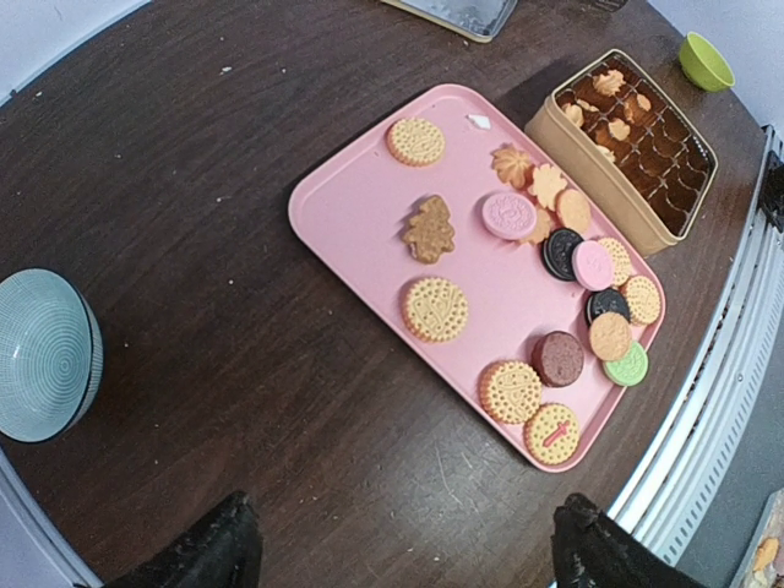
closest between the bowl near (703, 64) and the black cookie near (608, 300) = black cookie
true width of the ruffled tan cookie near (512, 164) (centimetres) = 3.4
